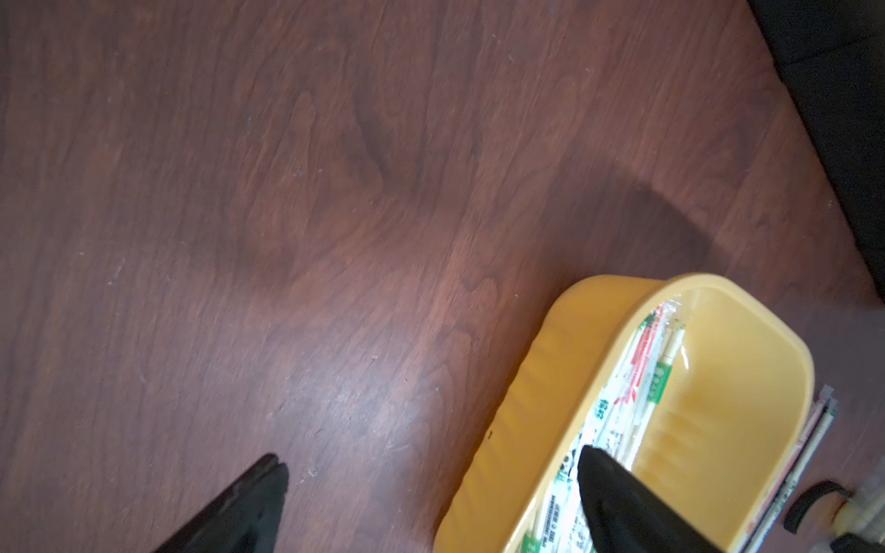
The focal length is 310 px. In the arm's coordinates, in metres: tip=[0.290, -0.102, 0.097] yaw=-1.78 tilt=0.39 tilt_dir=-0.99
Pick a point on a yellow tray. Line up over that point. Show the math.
Yellow tray: at (733, 409)
Where the gripper would land: (396, 347)
Error right in the image ~ 0.215 m
Error up in the image ~ -0.051 m
Image right, in the arm's axes = (cos(yaw), sin(yaw)) = (cos(-1.78), sin(-1.78)) = (-0.208, -0.978)
Image up, in the arm's axes = (-sin(yaw), cos(yaw)) = (0.978, -0.208)
Move = error right * image right + error up * image up = 0.215 * (-0.208, -0.978) + (-0.051) * (0.978, -0.208) = (-0.095, -0.200) m
New position = tip + move = (0.290, -0.102) + (-0.095, -0.200) = (0.195, -0.302) m
Length of the move = sqrt((-0.095)**2 + (-0.200)**2) = 0.221 m
Lined up before the move (within 0.02 m)? 0.221 >= 0.02, so no
